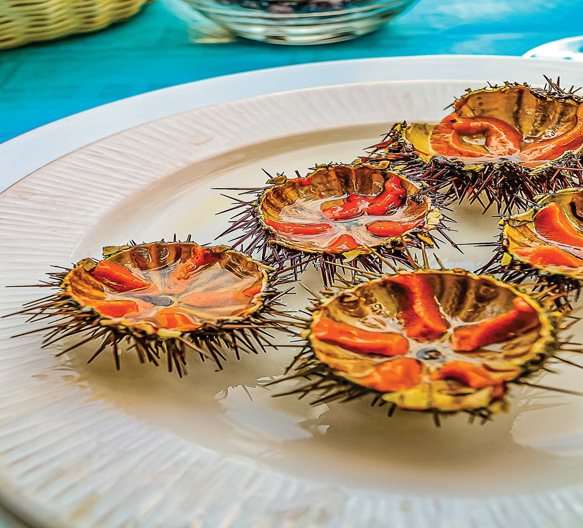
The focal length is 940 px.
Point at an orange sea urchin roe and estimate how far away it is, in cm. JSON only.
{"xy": [360, 338], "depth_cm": 19.5}
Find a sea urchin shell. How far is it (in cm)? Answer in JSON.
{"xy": [427, 341], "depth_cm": 19.9}
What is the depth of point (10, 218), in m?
0.247
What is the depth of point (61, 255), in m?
0.240
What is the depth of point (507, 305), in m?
0.197
